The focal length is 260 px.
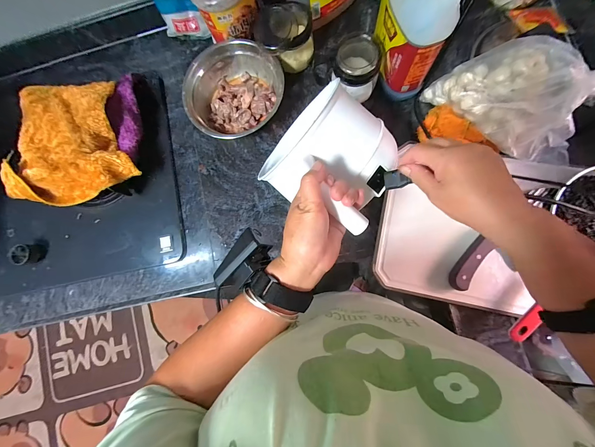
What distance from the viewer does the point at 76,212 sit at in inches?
20.22

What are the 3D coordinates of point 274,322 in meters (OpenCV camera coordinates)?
(-0.023, 0.099, 0.261)

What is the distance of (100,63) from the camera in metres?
0.57

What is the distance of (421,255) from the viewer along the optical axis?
17.46 inches

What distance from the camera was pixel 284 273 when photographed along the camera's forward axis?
0.840 ft

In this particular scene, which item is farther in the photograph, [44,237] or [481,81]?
[44,237]

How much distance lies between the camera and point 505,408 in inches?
7.01

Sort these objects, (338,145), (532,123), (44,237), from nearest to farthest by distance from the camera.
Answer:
(338,145) → (532,123) → (44,237)

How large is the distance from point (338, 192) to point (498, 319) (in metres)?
0.37

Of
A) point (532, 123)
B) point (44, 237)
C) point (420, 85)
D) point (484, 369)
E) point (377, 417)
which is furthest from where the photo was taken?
point (44, 237)

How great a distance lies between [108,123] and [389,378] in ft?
1.83

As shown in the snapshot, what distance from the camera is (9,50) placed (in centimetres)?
55.0

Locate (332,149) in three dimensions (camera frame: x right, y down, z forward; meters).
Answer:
(0.042, -0.087, 0.308)

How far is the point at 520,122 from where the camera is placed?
39.6 centimetres

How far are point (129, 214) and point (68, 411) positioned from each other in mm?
1472

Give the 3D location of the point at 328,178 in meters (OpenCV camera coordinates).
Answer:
(0.034, -0.048, 0.279)

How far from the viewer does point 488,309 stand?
41.6 cm

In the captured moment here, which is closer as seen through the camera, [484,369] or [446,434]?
[446,434]

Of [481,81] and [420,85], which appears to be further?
[420,85]

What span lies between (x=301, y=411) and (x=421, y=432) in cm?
8.2

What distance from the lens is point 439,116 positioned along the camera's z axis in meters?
0.45

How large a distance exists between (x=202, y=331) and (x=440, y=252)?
15.10 inches

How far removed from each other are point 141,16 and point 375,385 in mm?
751
